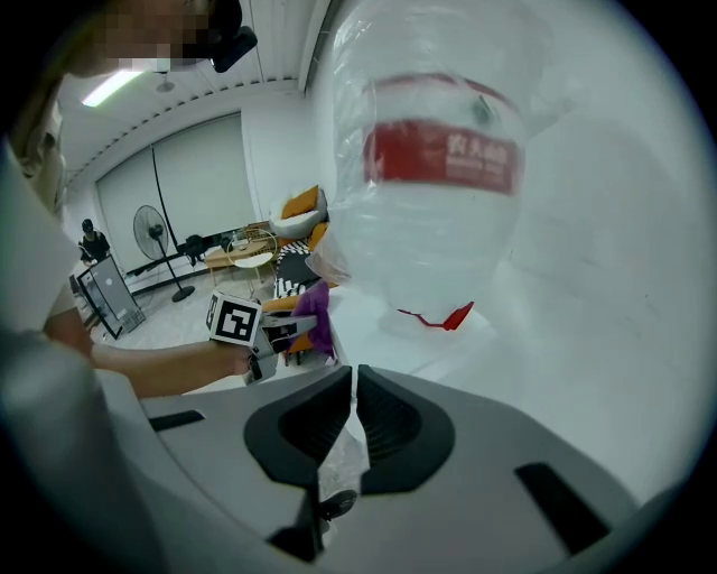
Question: Distance to the point at x=285, y=240 exceeds distance to the cloth at x=317, y=314 by how much?
Answer: Subtracting the depth of the cloth at x=317, y=314 from that of the point at x=285, y=240 gives 1.70 metres.

Question: Give the depth of the point at x=234, y=234 relative to the camera.
Answer: From the lens, the point at x=234, y=234 is about 2.35 metres away.

Question: In terms of depth, which comes first from the camera: the bottle at x=431, y=191 or the point at x=323, y=182?
Answer: From the camera's viewpoint, the closer of the bottle at x=431, y=191 and the point at x=323, y=182 is the bottle at x=431, y=191.

Question: How far into the scene is the point at x=328, y=191, counting from the camera?
Answer: Measured from the camera, the point at x=328, y=191 is 1.68 metres away.

Question: Is the point at x=261, y=239 or is the point at x=493, y=193 the farther one from the camera?
Answer: Of the point at x=261, y=239 and the point at x=493, y=193, the camera is farther from the point at x=261, y=239.

Question: At what distance from the camera does the point at x=277, y=207 appear?
Answer: From where the picture was taken, the point at x=277, y=207 is about 2.00 metres away.

Question: What's the straight distance from the bottle at x=431, y=191 over to the cloth at x=317, y=314?
Answer: The bottle at x=431, y=191 and the cloth at x=317, y=314 are 0.29 metres apart.

